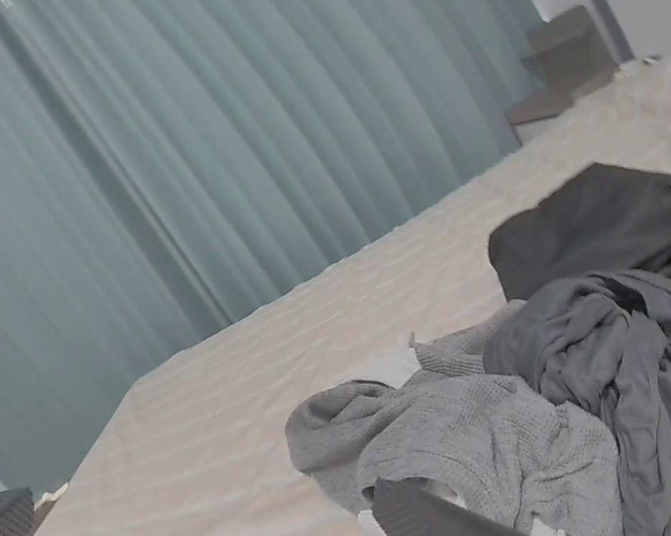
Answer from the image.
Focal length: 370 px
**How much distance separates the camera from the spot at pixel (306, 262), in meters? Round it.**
It's 1.33 m away.

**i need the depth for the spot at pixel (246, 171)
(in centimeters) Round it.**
The spot at pixel (246, 171) sits about 124 cm away.

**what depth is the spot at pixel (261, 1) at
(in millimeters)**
It's 1143 mm away.

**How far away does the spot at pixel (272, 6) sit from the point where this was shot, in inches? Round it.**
That's 45 in.

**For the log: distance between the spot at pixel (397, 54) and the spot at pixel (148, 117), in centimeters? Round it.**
Somewhere around 89 cm.

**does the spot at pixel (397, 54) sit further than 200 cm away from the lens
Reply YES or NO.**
NO

